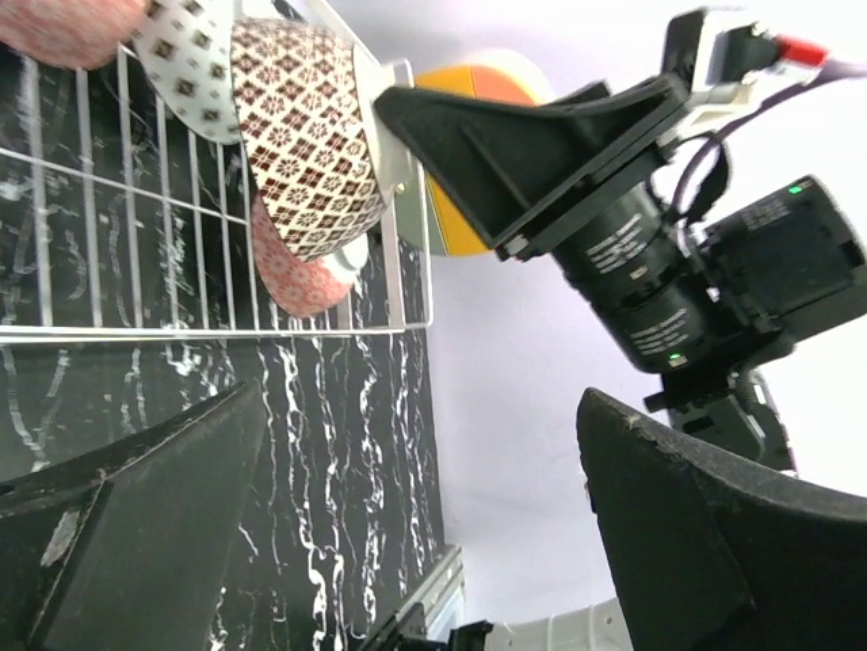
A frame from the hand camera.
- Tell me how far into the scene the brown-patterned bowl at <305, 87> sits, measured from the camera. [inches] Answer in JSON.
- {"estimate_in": 8.4}
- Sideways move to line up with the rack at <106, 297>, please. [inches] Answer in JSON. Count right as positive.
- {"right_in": -7.8}
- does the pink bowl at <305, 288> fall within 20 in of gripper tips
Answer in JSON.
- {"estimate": true}
